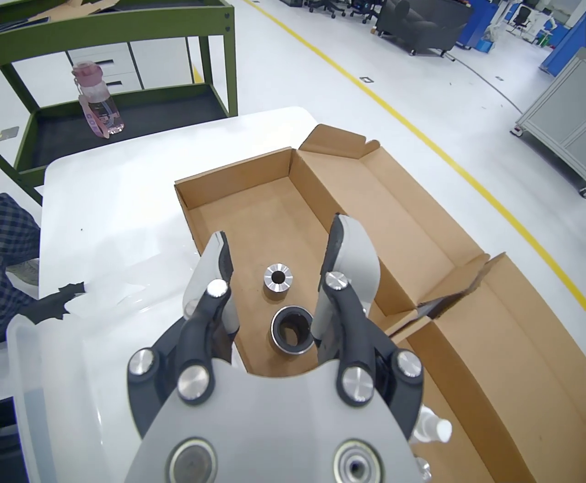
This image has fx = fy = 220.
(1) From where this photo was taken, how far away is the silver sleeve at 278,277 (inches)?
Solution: 11.7
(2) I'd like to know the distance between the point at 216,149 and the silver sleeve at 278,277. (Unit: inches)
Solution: 12.6
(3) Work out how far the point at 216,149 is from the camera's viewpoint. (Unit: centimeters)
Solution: 46.7
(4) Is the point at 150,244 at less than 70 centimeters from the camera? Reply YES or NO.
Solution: YES.
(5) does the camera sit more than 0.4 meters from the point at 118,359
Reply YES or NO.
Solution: NO.
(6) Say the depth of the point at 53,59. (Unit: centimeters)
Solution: 179.5
